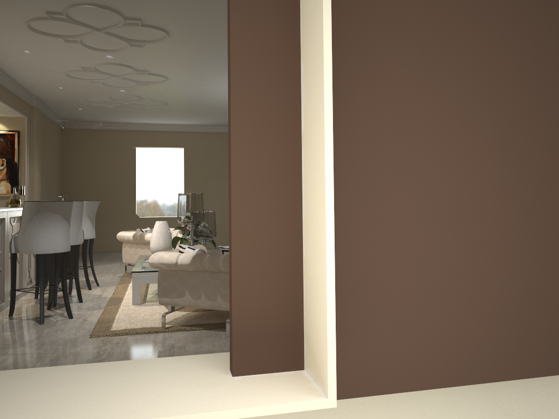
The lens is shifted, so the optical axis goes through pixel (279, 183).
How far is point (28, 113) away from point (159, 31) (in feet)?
11.2

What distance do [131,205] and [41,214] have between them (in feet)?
17.9

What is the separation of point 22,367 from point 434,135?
2706mm

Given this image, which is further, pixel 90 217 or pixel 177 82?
pixel 177 82

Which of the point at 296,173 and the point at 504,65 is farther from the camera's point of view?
the point at 504,65

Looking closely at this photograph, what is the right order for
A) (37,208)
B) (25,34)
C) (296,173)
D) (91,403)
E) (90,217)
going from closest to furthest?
(91,403), (296,173), (37,208), (25,34), (90,217)

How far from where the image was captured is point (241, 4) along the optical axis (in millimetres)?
916

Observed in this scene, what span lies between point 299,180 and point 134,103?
673 cm

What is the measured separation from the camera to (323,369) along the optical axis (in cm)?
81

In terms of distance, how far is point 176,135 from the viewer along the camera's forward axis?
9.31 meters

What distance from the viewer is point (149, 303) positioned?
433 centimetres

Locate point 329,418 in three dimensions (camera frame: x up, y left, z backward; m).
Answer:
(-0.52, -0.11, -1.06)

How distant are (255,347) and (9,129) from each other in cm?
666

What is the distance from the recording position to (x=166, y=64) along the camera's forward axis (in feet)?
16.8

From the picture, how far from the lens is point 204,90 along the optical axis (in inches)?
250

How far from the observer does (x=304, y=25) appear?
2.99 feet

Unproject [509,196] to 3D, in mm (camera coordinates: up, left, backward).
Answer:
(-27, -493, -1038)

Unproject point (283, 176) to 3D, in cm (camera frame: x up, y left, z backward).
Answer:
(1, -1, -92)

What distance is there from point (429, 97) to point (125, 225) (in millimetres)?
8705

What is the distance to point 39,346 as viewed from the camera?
312 cm

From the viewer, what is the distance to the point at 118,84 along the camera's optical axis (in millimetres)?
6020

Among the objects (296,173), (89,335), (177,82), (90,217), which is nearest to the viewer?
(296,173)

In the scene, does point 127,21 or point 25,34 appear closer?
point 127,21
